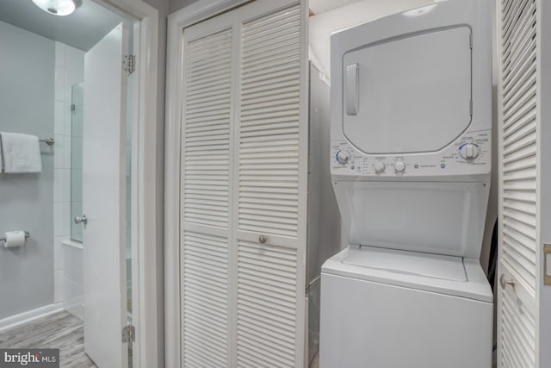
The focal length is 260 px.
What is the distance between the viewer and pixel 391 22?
3.10 feet

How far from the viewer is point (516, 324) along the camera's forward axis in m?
0.72

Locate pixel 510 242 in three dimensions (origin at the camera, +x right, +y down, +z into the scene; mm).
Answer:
(702, 174, 775)

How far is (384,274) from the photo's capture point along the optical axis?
90 centimetres

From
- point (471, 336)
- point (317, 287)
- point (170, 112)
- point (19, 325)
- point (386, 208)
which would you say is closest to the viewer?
point (471, 336)

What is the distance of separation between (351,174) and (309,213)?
1.04 feet

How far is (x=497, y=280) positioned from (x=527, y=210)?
1.50ft

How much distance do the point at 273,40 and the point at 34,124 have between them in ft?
8.30

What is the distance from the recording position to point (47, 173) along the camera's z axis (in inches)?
99.6

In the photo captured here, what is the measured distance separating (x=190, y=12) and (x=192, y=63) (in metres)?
0.27

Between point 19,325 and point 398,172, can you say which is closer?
point 398,172

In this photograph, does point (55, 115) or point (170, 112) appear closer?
point (170, 112)

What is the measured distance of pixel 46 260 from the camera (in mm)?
2523

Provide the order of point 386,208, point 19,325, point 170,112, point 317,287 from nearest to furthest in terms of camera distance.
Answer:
point 386,208
point 317,287
point 170,112
point 19,325

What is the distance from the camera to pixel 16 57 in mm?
2287

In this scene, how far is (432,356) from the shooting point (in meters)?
0.81

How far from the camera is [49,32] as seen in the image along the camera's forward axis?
236cm

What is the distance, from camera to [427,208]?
1009mm

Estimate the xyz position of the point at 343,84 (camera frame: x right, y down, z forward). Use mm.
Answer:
(270, -394, 1027)

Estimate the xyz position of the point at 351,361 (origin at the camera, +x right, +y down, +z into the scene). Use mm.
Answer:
(274, 637, 935)

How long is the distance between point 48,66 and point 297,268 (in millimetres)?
3033

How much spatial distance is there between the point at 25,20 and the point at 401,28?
294 centimetres

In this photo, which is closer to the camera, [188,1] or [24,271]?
[188,1]
